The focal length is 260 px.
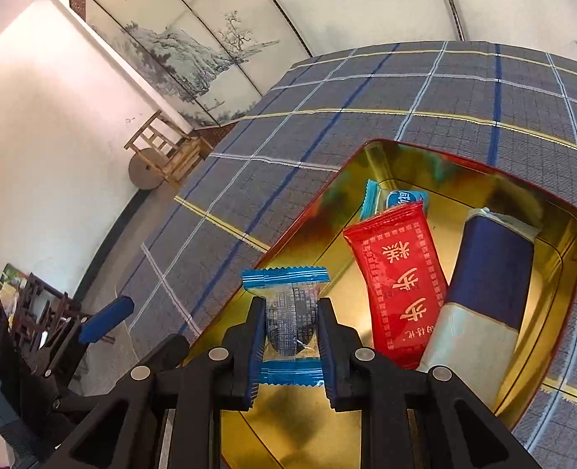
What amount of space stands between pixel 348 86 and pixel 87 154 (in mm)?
2925

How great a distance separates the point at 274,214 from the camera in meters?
0.277

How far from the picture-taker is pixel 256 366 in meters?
0.081

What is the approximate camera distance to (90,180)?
2199 mm

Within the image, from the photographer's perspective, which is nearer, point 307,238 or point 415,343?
point 415,343

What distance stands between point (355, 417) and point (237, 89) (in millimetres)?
1422

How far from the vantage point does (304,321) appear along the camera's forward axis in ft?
0.362

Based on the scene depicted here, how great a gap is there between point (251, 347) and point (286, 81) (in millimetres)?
594

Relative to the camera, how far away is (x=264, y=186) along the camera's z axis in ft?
1.041

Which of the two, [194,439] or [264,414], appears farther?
[264,414]

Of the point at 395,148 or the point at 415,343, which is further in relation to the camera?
the point at 395,148

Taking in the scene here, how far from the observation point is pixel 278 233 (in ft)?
0.852

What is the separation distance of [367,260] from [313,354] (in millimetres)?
75

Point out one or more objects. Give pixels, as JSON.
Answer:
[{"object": "clear blue-ended snack packet", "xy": [289, 310]}]

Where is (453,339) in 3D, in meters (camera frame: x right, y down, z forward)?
(0.086, 0.054, 0.107)

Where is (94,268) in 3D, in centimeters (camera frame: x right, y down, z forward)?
(-234.1, 40.2, 247.0)

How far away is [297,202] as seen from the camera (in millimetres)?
269

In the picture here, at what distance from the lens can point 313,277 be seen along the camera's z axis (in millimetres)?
121
